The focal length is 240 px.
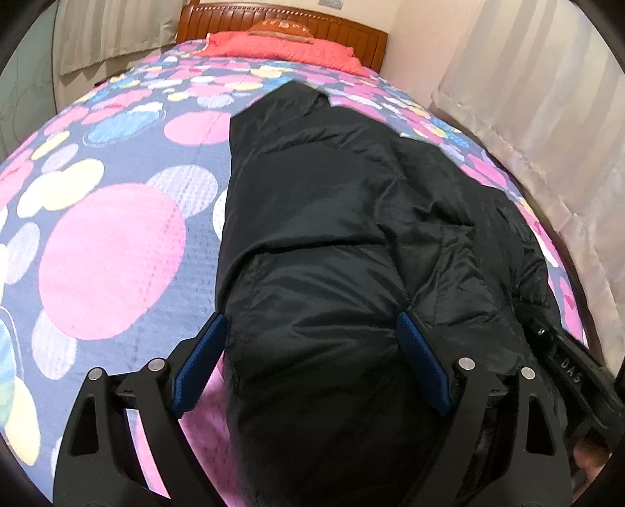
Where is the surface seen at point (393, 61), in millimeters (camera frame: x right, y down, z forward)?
(527, -1264, 1143)

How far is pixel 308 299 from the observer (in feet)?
0.311

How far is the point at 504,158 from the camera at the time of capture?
0.536m

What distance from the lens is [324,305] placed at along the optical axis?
0.094 m

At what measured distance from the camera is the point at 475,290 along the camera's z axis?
113 mm

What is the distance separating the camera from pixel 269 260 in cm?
10.3

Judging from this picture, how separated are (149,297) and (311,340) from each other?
0.132 m

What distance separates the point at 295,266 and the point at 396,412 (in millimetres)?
74

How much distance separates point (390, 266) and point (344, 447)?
0.081 meters

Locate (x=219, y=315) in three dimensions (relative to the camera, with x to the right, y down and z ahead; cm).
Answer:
(-4.1, 2.7, 9.7)

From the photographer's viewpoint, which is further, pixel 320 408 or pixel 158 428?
pixel 320 408

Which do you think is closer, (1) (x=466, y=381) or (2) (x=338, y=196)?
(1) (x=466, y=381)

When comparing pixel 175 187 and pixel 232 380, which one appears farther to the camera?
pixel 175 187

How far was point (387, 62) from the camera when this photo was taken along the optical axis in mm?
1218

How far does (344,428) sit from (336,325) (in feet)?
0.136

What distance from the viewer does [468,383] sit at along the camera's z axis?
55mm

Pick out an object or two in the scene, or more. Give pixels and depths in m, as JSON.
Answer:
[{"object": "large black puffer jacket", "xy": [332, 234], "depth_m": 0.106}, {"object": "red pillow", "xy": [281, 47], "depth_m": 0.871}]

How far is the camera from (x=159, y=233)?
0.178 m
